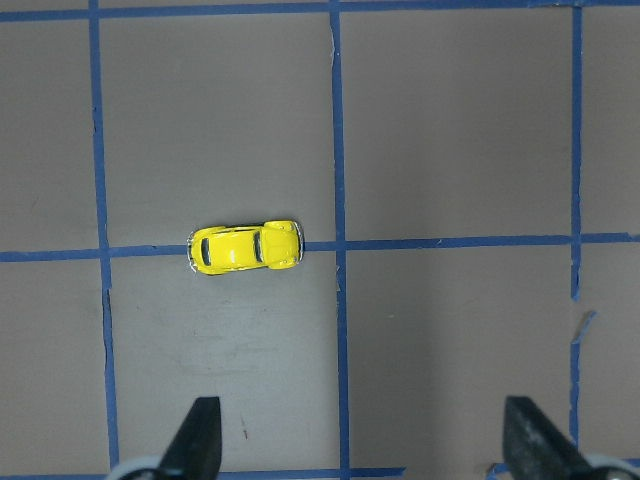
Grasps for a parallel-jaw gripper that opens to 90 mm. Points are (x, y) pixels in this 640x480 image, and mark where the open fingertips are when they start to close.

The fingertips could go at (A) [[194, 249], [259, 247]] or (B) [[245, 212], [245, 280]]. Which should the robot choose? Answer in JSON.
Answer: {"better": "B", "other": "too_narrow"}

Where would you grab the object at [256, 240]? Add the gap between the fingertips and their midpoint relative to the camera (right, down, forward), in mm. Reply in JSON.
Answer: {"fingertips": [[242, 216], [249, 277]], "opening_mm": 62, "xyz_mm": [-79, 8, 468]}

